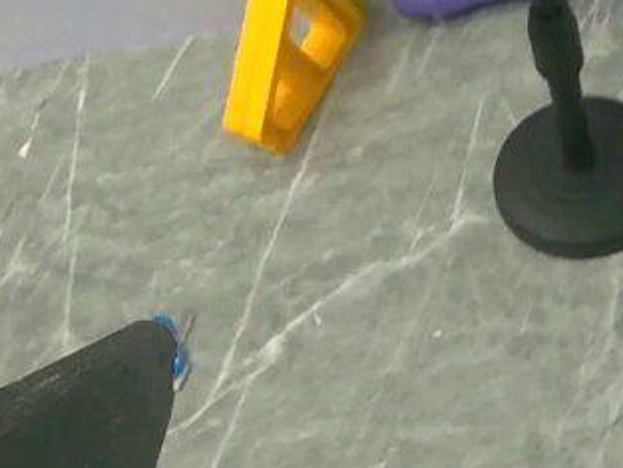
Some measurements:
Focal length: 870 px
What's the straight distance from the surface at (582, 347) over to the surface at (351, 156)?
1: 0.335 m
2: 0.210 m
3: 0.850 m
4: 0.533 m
2: 0.210 m
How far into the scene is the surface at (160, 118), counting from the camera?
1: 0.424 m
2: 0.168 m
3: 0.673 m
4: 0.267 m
3: 0.673 m
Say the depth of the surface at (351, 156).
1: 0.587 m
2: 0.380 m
1: 0.587 m
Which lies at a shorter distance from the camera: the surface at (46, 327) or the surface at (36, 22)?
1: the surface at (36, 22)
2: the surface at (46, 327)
2: the surface at (46, 327)
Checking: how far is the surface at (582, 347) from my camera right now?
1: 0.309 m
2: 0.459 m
2: 0.459 m
